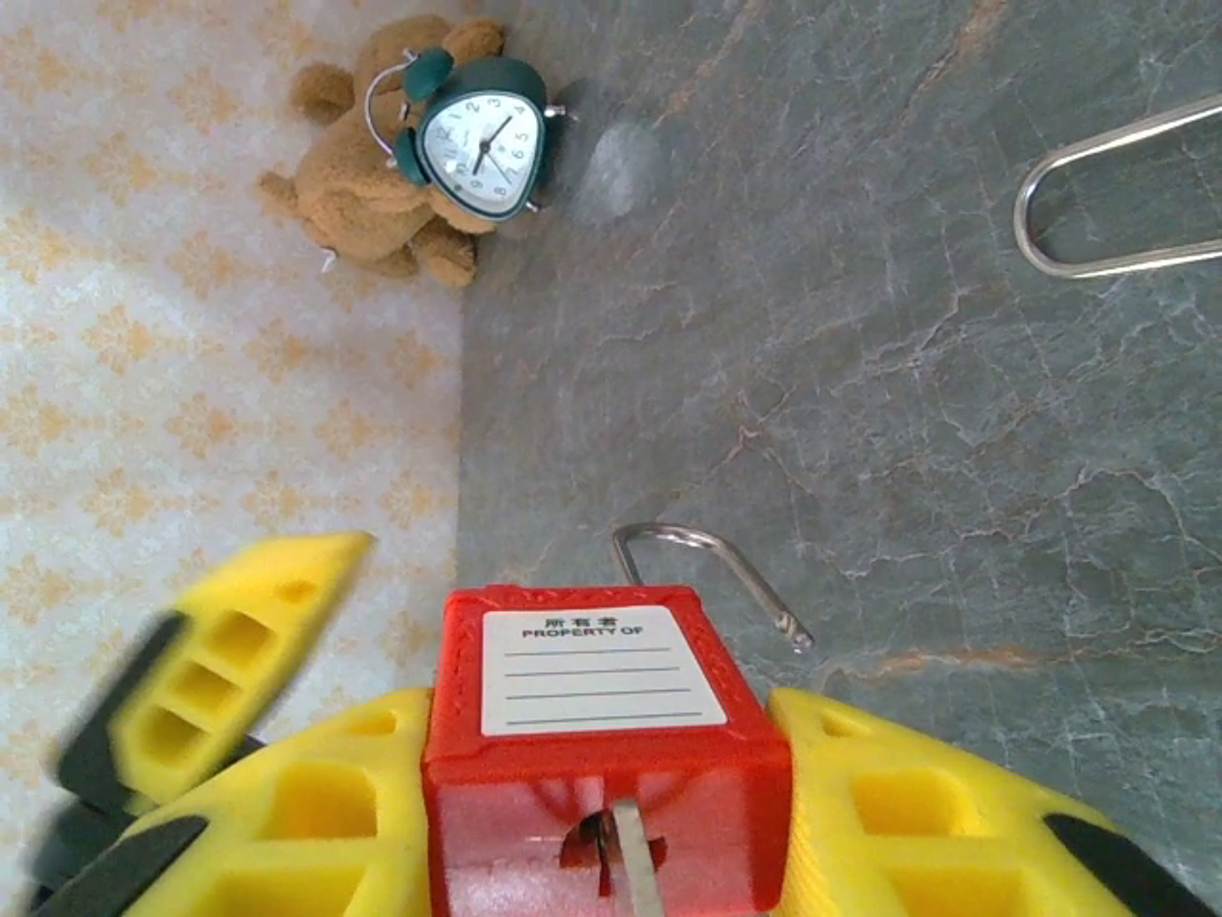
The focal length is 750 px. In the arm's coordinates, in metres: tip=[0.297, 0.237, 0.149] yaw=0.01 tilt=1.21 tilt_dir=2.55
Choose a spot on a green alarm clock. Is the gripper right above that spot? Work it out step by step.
Green alarm clock: at (478, 144)
Spot straight below the gripper: (1217, 655)
Offset right in the image ≈ -0.349 m
Offset up in the image ≈ 0.263 m
Image right, in the arm's axes = (cos(yaw), sin(yaw)) = (cos(0.01), sin(0.01)) = (1.000, 0.010)
Image up, in the arm's axes = (-sin(yaw), cos(yaw)) = (-0.010, 1.000)
Move = offset right × image right + offset up × image up = -0.349 × (1.000, 0.010) + 0.263 × (-0.010, 1.000) = (-0.352, 0.260) m
Goal = tip + move = (0.297, 0.237) + (-0.352, 0.260) = (-0.055, 0.497) m
Distance to move = √((-0.352)² + 0.260²) = 0.438 m
Lined up (within 0.02 m)? 0.438 ≥ 0.02, so no
